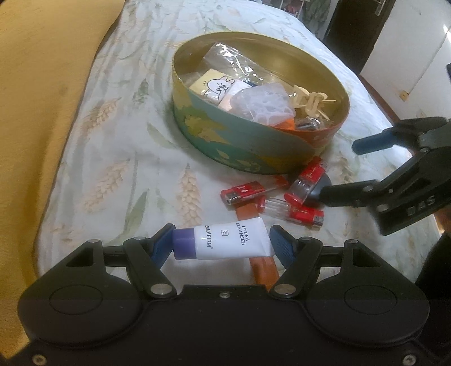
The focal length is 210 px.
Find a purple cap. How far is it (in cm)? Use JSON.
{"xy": [184, 244], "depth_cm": 13.1}
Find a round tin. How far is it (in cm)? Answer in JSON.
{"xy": [253, 151], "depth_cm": 23.5}
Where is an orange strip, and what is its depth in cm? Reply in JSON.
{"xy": [261, 267], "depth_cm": 19.0}
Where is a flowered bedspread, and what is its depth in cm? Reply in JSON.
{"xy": [118, 158], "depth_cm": 23.4}
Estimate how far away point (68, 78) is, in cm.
22.4
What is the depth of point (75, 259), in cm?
7.0
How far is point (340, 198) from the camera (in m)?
0.151
